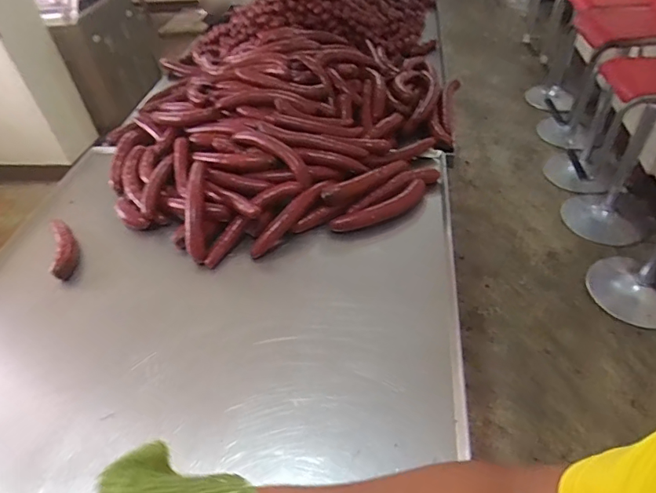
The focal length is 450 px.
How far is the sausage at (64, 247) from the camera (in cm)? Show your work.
Opposite edges: (64, 222), (62, 281)
Actual size ≈ 14.7 cm
Size in the image = √((64 − 62)² + (281 − 222)²) = 59 px
Distance = focal length × actual size ÷ size in the image = 450 × 14.7 ÷ 59 = 112.1 cm
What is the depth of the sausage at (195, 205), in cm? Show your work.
Opposite edges: (194, 162), (195, 262)
Actual size ≈ 24.4 cm
Size in the image = √((195 − 194)² + (262 − 162)²) = 100 px
Distance = focal length × actual size ÷ size in the image = 450 × 24.4 ÷ 100 = 109.8 cm
